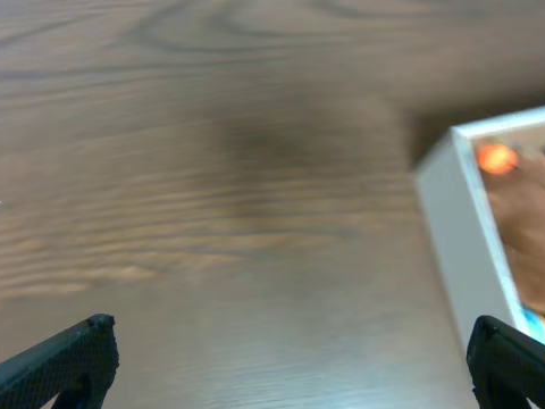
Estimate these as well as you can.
**Is the spot at (390, 168) or the spot at (442, 202) the nearer one?**
spot at (442, 202)

**From the camera, how far is the spot at (517, 131), in cm? Number only.**
25.2

**how far behind the spot at (405, 292), depth-wise, is the spot at (32, 61), in cm? Number only.**
8.0

**What depth would a depth sensor at the camera report for the spot at (324, 256), in cm? Number only.**
32.4

**What's the range from the camera to the spot at (318, 170), in cm? Number only.**
34.3

**What's the distance between the spot at (405, 292) and the spot at (442, 202), in cm? Number only.**
8.6

